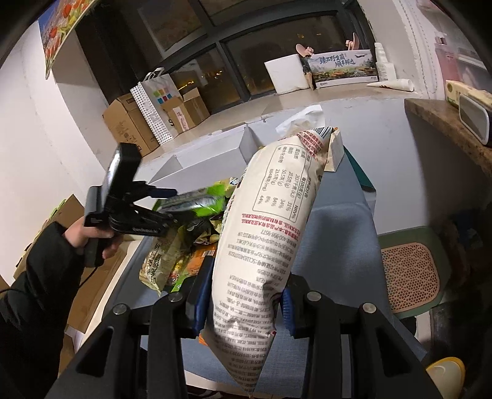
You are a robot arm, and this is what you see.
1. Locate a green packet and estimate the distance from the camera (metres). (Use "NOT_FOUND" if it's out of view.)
(197, 204), 0.302 m
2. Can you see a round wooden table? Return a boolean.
false
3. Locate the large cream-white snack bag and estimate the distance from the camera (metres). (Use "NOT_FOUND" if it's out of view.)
(264, 233), 0.081 m
